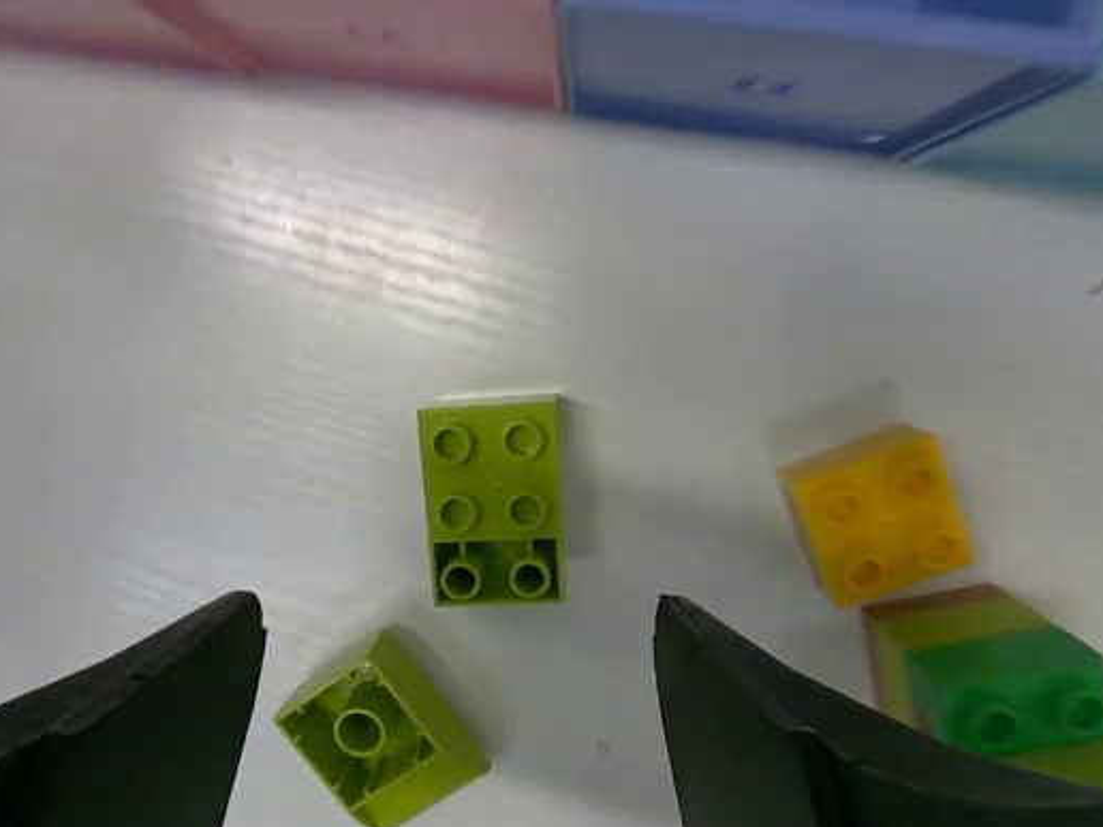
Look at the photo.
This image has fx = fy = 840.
Q: Is the orange-yellow brick at (x=875, y=511)'s width under 2 centimeters? True or false?
A: false
Q: What depth would a depth sensor at the camera report for the orange-yellow brick at (x=875, y=511)?
A: 18.3 centimeters
Q: How far is the small lime brick at (x=385, y=734) from where the picture was taken?
A: 20.8 centimeters
